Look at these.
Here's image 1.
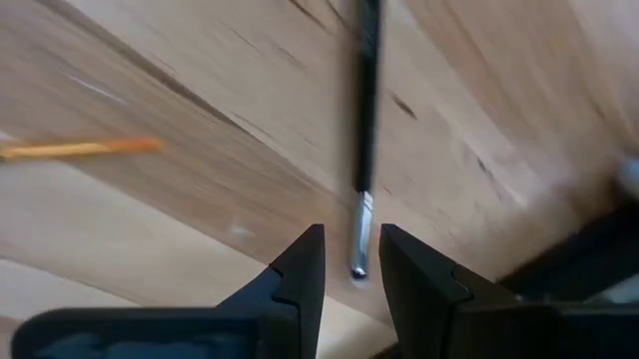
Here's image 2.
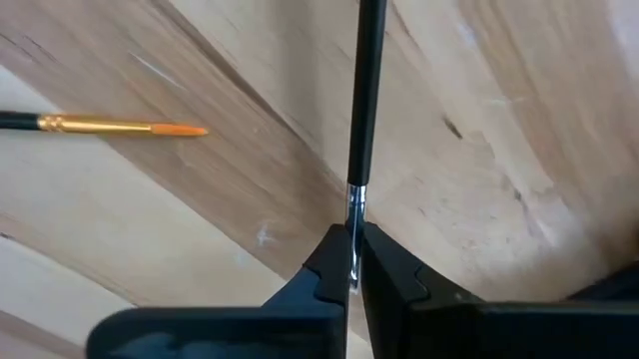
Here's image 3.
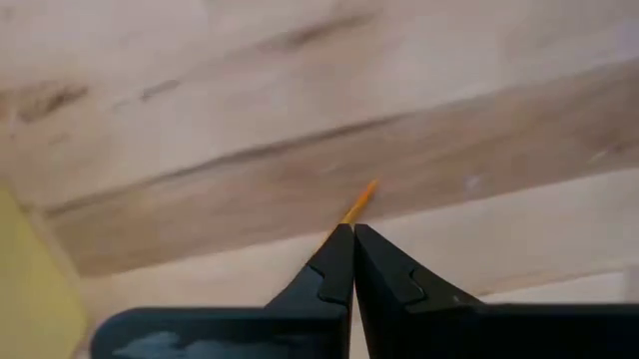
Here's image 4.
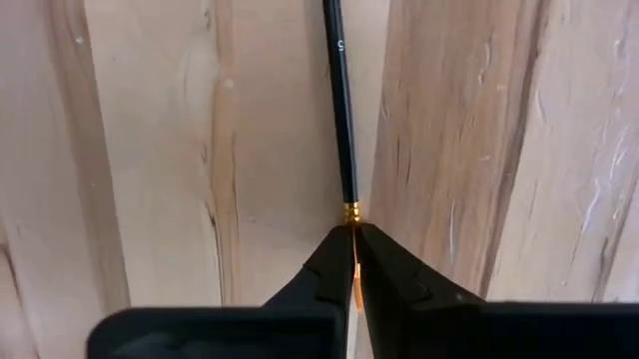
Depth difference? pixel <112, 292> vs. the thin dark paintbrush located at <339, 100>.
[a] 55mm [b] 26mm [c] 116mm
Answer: [b]
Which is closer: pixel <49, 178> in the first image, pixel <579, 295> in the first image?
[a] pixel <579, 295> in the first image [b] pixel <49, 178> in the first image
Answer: [b]
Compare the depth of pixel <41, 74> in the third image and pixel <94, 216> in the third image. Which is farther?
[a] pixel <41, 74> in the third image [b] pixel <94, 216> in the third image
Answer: [b]
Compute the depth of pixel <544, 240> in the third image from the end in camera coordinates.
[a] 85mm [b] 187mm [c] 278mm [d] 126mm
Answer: [d]
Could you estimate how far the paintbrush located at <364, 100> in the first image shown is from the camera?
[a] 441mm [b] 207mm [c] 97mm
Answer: [c]
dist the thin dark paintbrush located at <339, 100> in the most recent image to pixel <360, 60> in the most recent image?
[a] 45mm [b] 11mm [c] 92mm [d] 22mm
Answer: [b]
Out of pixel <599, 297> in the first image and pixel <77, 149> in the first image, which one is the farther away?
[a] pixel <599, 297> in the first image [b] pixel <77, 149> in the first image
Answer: [a]
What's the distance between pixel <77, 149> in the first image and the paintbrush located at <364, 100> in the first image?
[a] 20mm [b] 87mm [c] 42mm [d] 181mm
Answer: [b]
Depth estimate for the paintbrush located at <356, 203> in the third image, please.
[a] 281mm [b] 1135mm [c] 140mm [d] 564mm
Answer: [c]
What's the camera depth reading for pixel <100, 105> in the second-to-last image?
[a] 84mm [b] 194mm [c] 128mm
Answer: [c]
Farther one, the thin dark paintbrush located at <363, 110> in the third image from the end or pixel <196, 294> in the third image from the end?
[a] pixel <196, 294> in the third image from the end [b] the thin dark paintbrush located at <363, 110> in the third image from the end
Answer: [a]
